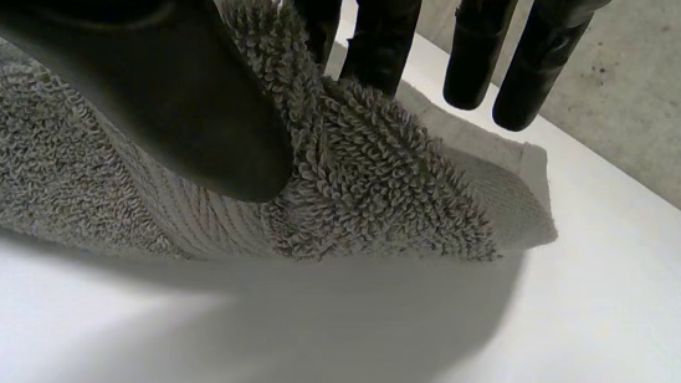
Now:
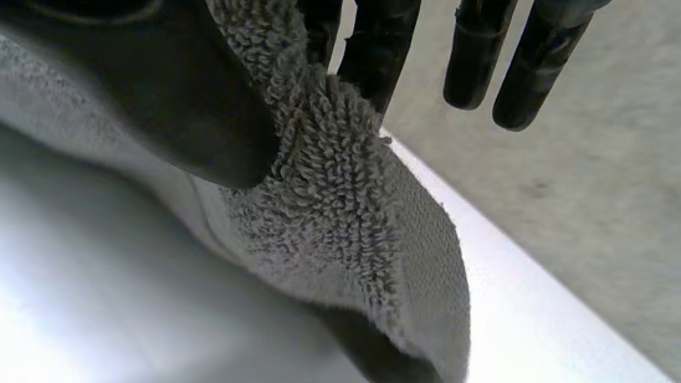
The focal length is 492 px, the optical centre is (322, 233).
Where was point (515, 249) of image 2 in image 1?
[576, 145]
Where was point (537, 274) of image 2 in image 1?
[603, 167]
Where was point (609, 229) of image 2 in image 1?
out of view
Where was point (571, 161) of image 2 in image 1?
[636, 36]
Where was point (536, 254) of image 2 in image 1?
[600, 148]
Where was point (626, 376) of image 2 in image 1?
out of view
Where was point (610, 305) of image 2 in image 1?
out of view
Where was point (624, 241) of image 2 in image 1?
out of view
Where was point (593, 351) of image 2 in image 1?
[673, 238]
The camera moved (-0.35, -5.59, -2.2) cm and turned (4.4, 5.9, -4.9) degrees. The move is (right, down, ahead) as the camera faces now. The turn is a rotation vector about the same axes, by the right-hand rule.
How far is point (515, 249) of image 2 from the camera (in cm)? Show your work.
In image 1: (576, 145)
Lens distortion: small
Without the rotation = (576, 145) rotated by (-4.4, -5.9, 4.9) degrees = (518, 205)
Parallax in y = 205 − 249 = -44 px
Pixels from centre = 205 − 233 = -28 px
Depth = (focal length × move down − pixels from centre × move ahead) ÷ parallax = (492 × (-5.59) − (-28) × (-2.2)) ÷ (-44) = (-2750.28 − 61.6) ÷ (-44) = -2811.88 ÷ (-44) = 63.9 cm
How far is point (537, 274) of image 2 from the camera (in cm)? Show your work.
In image 1: (603, 167)
Lens distortion: small
Without the rotation = (603, 167) rotated by (-4.4, -5.9, 4.9) degrees = (541, 228)
Parallax in y = 228 − 274 = -46 px
Pixels from centre = 228 − 233 = -5 px
Depth = (focal length × move down − pixels from centre × move ahead) ÷ parallax = (492 × (-5.59) − (-5) × (-2.2)) ÷ (-46) = (-2750.28 − 11) ÷ (-46) = -2761.28 ÷ (-46) = 60.0 cm
